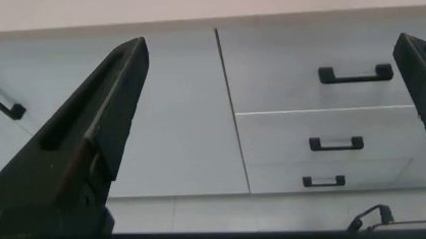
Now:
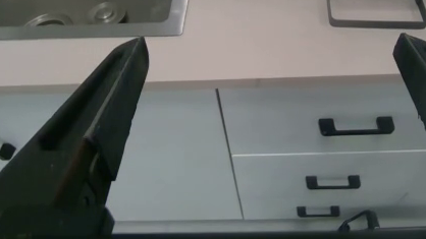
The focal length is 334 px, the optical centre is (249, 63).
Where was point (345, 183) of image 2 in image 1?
[349, 144]
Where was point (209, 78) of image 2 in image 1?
[208, 16]
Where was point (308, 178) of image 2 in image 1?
[311, 140]
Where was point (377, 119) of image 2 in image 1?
[376, 67]
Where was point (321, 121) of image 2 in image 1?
[321, 70]
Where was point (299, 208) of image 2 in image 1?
[304, 179]
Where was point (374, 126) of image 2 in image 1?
[373, 73]
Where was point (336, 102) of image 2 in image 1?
[334, 45]
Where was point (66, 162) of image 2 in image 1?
on the gripper
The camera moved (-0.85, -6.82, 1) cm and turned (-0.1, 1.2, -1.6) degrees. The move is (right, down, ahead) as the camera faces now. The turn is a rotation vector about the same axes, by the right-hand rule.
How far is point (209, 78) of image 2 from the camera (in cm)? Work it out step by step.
In image 1: (208, 16)
Lens distortion: small
Corrected for the turn = (208, 16) rotated by (0.1, -1.2, 1.6) degrees = (202, 14)
Parallax in y = 14 - 78 = -64 px
Pixels from centre = 14 - 63 = -49 px
Depth = (focal length * move down - pixels from centre * move ahead) / parallax = (334 * (-6.82) - (-49) * 1) / (-64) = (-2277.88 - (-49)) / (-64) = -2228.88 / (-64) = 34.8 cm
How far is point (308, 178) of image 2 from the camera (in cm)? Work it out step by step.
In image 1: (311, 140)
Lens distortion: small
Corrected for the turn = (311, 140) rotated by (0.1, -1.2, 1.6) degrees = (302, 141)
Parallax in y = 141 - 178 = -37 px
Pixels from centre = 141 - 63 = 78 px
Depth = (focal length * move down - pixels from centre * move ahead) / parallax = (334 * (-6.82) - 78 * 1) / (-37) = (-2277.88 - 78) / (-37) = -2355.88 / (-37) = 63.7 cm
